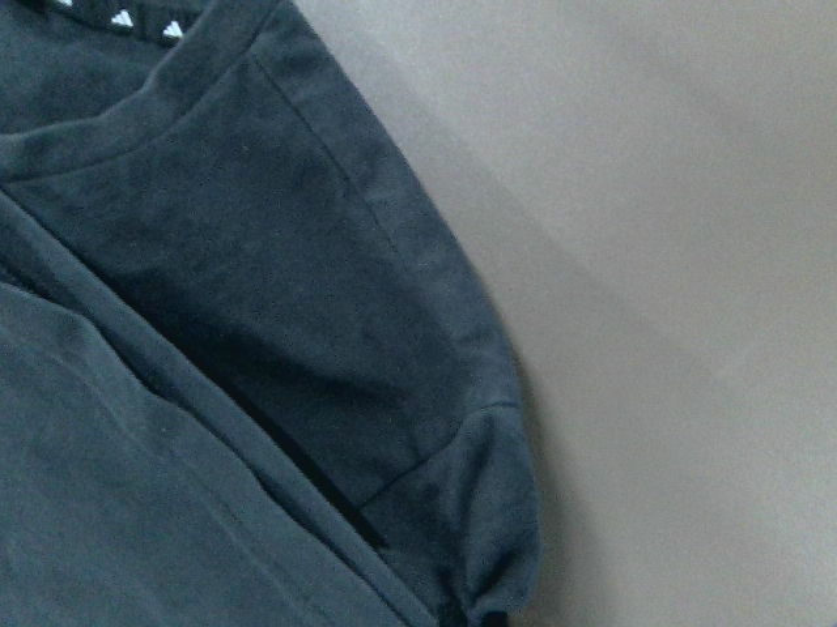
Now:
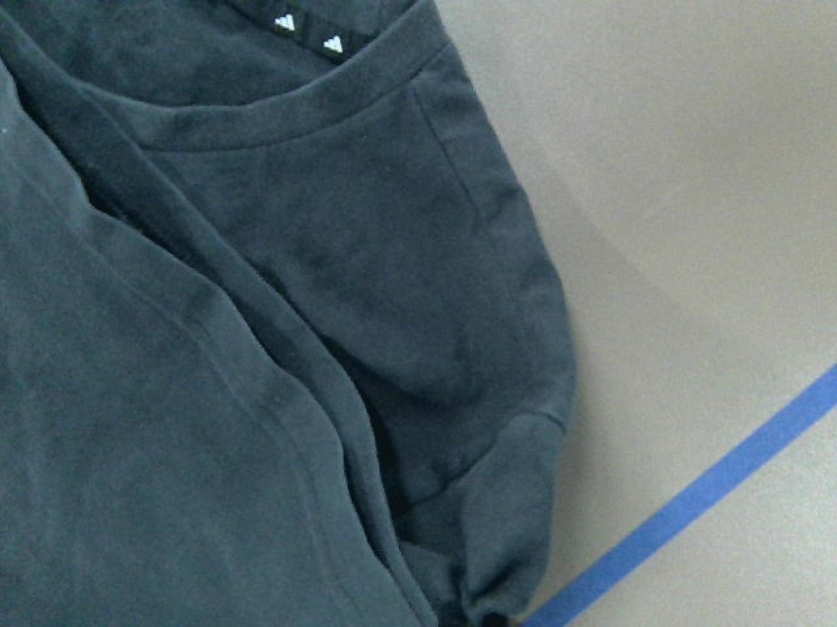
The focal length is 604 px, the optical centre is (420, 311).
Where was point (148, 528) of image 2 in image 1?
out of view
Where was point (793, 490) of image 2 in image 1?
out of view
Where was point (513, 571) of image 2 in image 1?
moved
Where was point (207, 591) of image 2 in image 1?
out of view
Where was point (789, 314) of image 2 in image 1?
out of view
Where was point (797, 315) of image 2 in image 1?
out of view
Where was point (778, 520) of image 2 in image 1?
out of view
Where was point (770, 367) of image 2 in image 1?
out of view
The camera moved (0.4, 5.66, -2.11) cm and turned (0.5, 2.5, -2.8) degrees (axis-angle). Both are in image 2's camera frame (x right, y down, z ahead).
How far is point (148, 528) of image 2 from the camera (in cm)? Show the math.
Match in image 1: out of view, so can't triangulate
Depth ≈ 20.6 cm
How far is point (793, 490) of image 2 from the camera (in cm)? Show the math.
Match in image 1: out of view, so can't triangulate
Depth ≈ 19.2 cm
